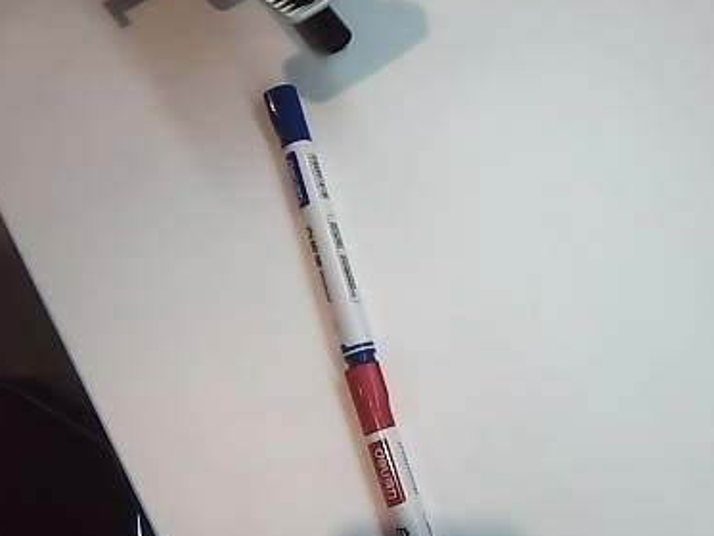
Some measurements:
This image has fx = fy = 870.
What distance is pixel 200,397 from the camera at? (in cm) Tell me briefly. The depth of pixel 200,397 is 40.4 cm.
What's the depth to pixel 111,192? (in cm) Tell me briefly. The camera sees pixel 111,192 at a depth of 42.9 cm.
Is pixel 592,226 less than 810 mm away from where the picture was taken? Yes
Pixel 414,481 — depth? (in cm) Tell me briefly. The distance from the camera to pixel 414,481 is 39.2 cm.
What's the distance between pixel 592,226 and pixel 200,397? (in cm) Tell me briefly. Between pixel 592,226 and pixel 200,397, the distance is 21.0 cm.
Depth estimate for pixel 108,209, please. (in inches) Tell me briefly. The depth of pixel 108,209 is 16.8 in.
